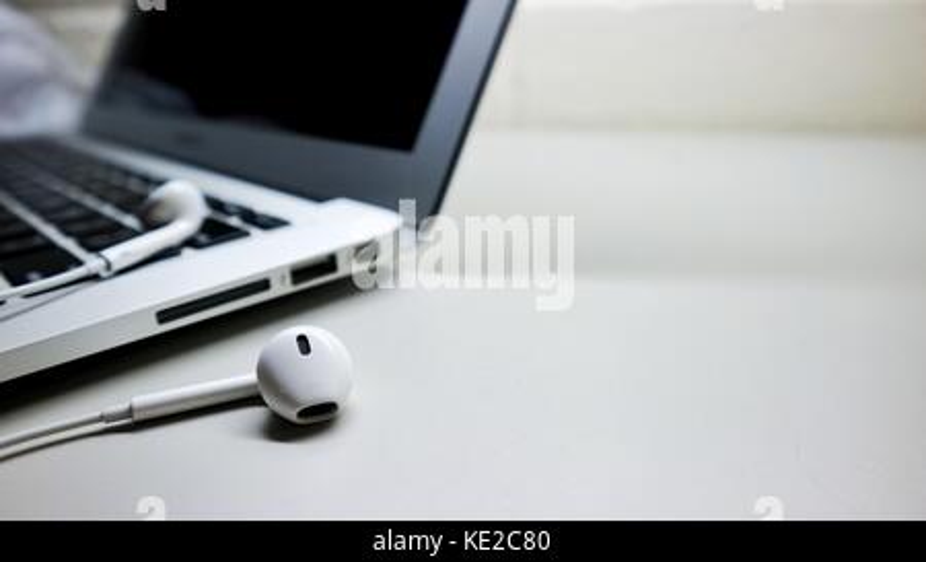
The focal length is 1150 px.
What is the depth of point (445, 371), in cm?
20.9
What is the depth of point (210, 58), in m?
0.348
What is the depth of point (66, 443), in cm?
19.4
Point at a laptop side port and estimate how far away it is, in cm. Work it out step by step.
Location: (212, 301)
Endpoints: (157, 318), (268, 283)
Apparent span = sqrt((268 - 157)**2 + (318 - 283)**2) = 116 px
True span ~ 2.2 cm
Depth = focal length * true span / apparent span = 1150 * 2.2 / 116 = 21.8 cm
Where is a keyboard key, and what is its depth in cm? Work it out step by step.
Location: (89, 227)
Endpoints: (60, 229), (122, 225)
Apparent span = sqrt((122 - 60)**2 + (229 - 225)**2) = 62 px
True span ~ 1.4 cm
Depth = focal length * true span / apparent span = 1150 * 1.4 / 62 = 26.0 cm
